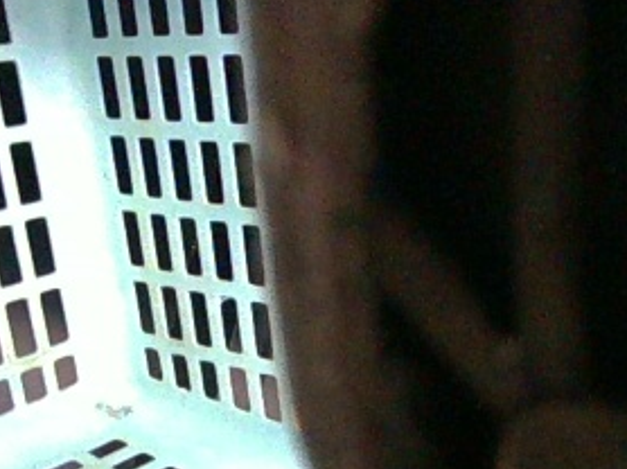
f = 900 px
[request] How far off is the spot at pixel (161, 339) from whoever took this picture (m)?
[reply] 0.332 m
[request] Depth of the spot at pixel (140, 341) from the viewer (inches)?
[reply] 13.4 in
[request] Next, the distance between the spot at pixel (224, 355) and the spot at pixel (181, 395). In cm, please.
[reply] 3.4 cm
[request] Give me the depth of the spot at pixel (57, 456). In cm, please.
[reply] 33.1 cm
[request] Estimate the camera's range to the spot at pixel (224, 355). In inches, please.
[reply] 12.3 in
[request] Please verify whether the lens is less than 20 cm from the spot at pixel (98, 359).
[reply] No
